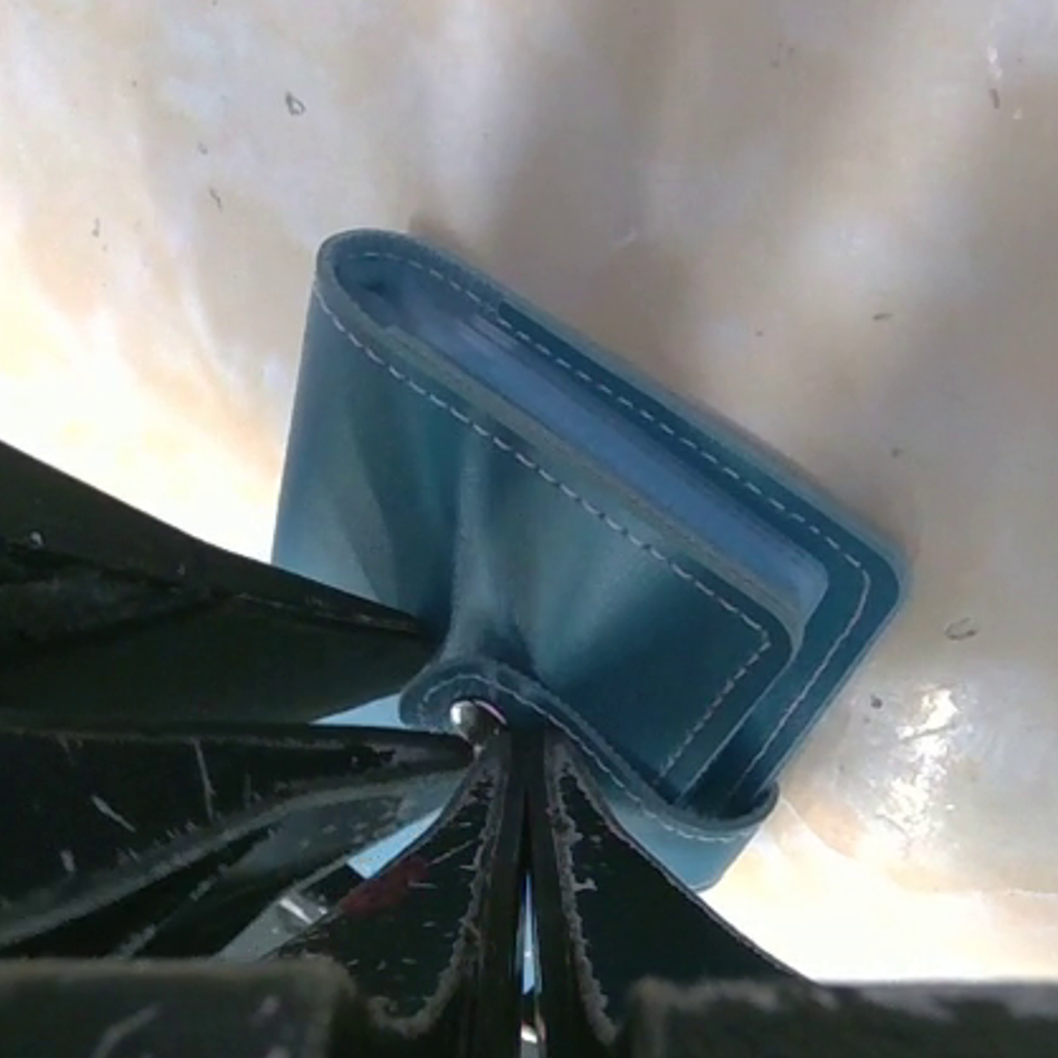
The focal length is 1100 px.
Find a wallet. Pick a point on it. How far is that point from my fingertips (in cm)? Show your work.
Where the fingertips would meet: pixel (533, 753), depth ≈ 14.9 cm
Wallet: pixel (646, 588), depth ≈ 12.6 cm
Ahead = object depth - fingertip depth = 12.6 - 14.9 = -2.3 cm
Right of the fingertips ≈ 1.4 cm
Down from the fingertips ≈ -2.2 cm
Straight-line distance = √(ahead² + right² + down²) = √((-2.3)² + 1.4² + (-2.2)²) = 3.5 cm
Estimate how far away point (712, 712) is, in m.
0.13
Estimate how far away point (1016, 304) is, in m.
0.10
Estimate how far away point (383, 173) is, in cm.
13.5
